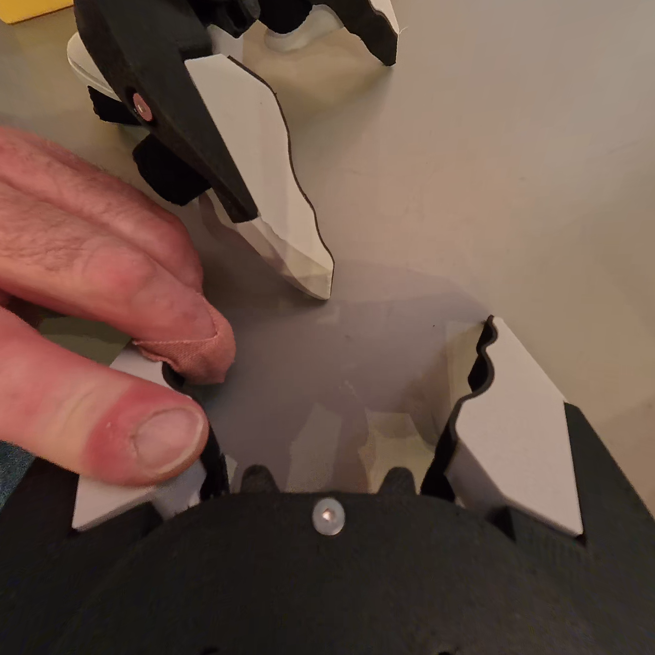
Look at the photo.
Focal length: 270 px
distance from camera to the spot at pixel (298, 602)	4 cm
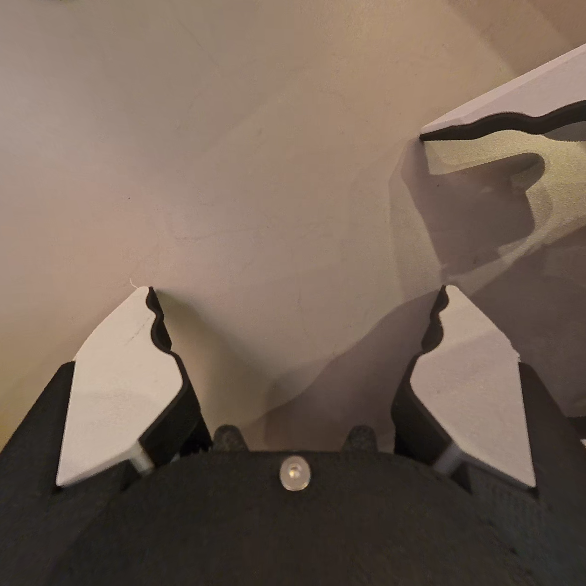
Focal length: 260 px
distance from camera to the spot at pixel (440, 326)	9 cm
